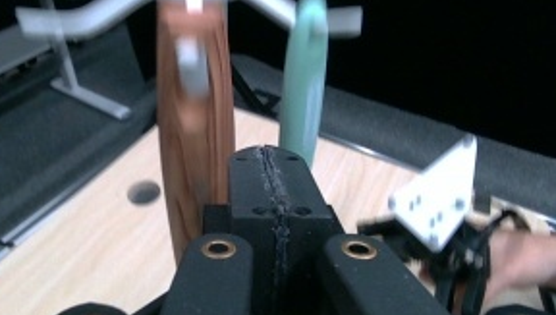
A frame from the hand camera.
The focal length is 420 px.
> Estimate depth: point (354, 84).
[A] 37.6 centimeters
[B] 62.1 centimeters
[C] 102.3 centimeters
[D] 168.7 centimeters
D
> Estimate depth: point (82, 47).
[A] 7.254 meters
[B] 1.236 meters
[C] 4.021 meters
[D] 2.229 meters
D
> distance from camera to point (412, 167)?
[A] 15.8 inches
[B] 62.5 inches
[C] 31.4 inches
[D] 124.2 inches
B
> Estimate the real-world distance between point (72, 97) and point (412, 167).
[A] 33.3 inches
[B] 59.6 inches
B
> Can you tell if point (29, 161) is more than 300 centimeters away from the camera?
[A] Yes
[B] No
B
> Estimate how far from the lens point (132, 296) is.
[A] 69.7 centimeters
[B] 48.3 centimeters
B
